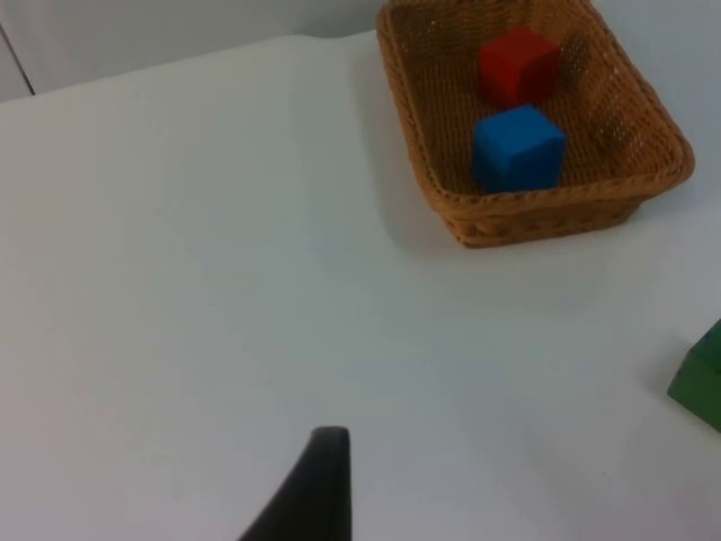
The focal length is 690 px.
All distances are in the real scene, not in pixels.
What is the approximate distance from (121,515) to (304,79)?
445mm

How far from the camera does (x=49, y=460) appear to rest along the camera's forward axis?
43.2 cm

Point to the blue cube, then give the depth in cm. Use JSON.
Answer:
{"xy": [518, 148], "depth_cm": 50.7}

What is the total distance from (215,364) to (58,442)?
0.107 meters

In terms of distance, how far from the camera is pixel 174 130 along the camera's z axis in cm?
64.2

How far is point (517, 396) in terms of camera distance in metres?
0.447

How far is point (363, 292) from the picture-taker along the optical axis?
0.508 meters

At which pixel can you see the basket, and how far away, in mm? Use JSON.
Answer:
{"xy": [542, 216], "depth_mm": 494}

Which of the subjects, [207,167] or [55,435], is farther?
[207,167]

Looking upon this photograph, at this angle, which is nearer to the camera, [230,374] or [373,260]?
[230,374]

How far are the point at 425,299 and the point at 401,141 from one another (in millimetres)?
181

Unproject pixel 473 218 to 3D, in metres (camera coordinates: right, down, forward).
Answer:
(0.075, -0.045, 0.480)

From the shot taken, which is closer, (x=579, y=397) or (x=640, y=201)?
(x=579, y=397)

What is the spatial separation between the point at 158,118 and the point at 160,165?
68 millimetres

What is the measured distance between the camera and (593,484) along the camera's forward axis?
1.337ft

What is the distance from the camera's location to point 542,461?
418mm

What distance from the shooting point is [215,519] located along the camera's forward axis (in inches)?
15.89

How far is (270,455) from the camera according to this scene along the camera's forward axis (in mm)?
427

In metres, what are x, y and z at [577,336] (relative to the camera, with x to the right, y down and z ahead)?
(0.145, 0.036, 0.475)
